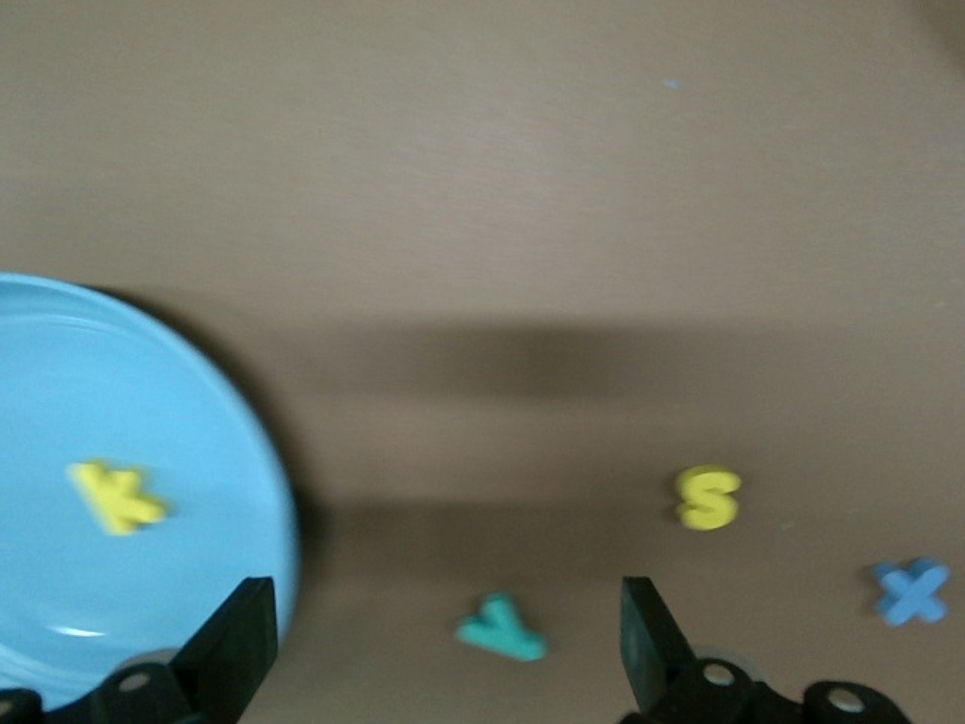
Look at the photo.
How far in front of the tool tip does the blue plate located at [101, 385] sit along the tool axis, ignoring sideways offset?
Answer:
7.0 centimeters
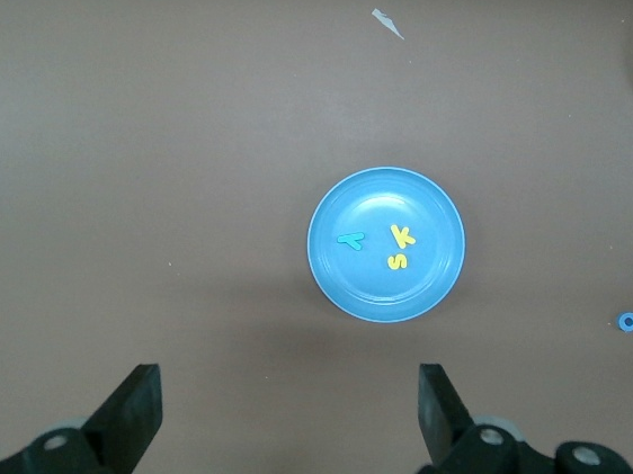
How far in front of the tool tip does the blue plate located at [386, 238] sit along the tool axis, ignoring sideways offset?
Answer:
40.3 centimeters
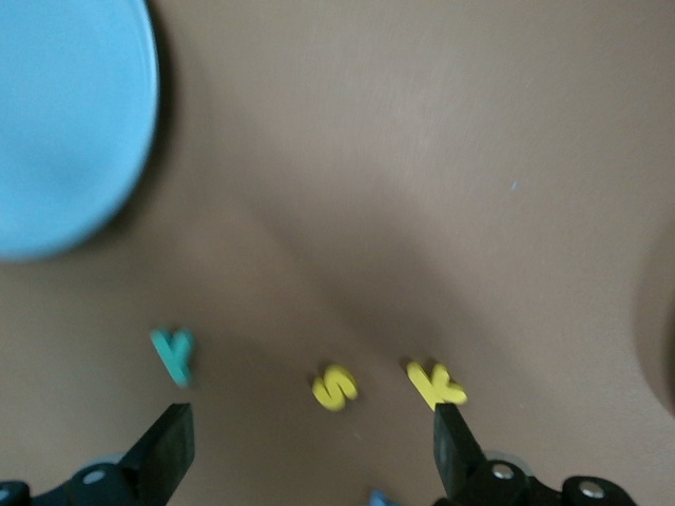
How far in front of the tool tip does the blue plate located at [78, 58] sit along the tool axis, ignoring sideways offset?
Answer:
7.5 centimeters
